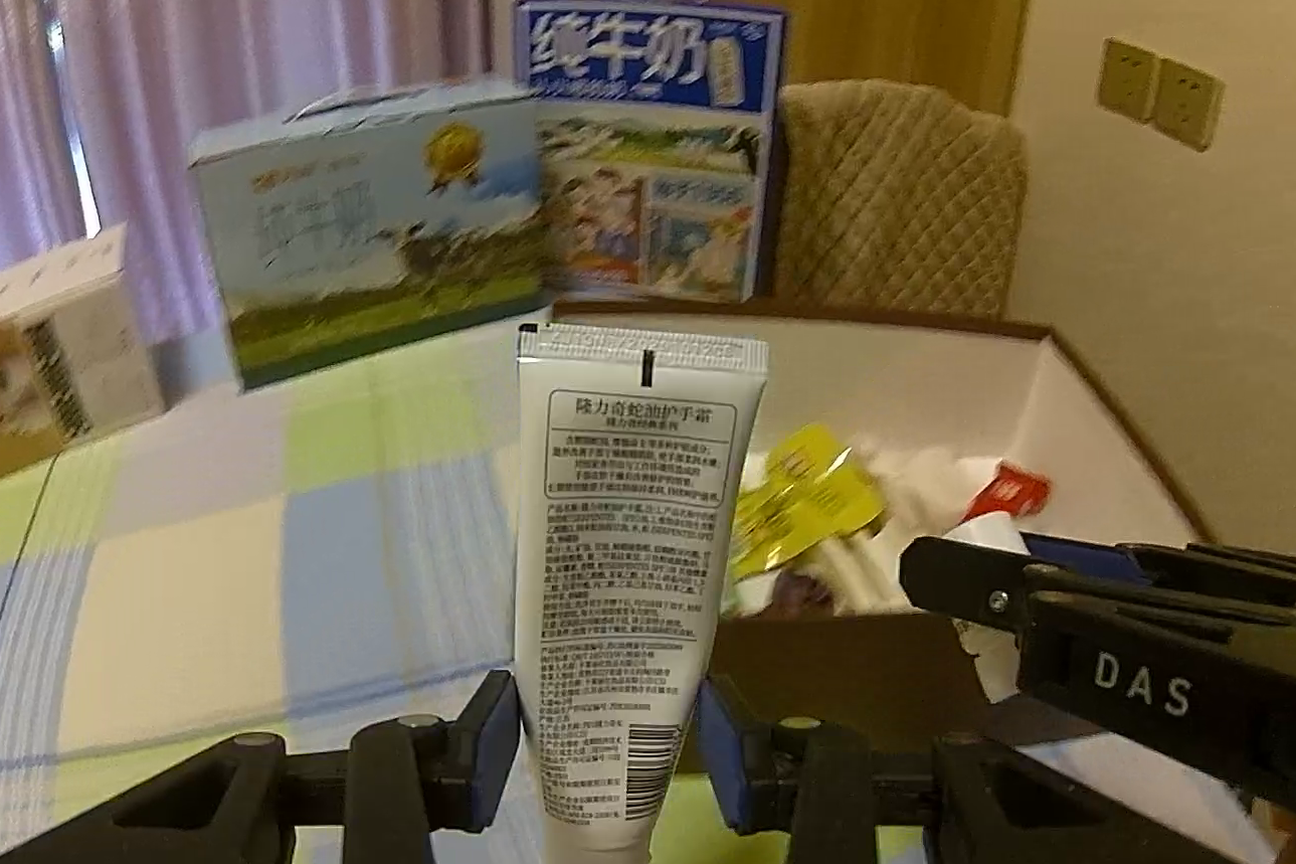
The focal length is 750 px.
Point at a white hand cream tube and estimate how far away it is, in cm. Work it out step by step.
Position in the image: (590, 605)
Edge pixels: (517, 603), (715, 620)
Size in the image = √((715 − 517)² + (620 − 603)²) = 199 px
True size ≈ 3.6 cm
Depth = focal length × true size / size in the image = 750 × 3.6 / 199 = 13.6 cm
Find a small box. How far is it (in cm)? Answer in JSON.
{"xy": [37, 355], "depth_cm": 44.4}
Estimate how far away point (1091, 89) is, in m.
0.683
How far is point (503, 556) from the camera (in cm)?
44.4
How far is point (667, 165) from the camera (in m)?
0.606
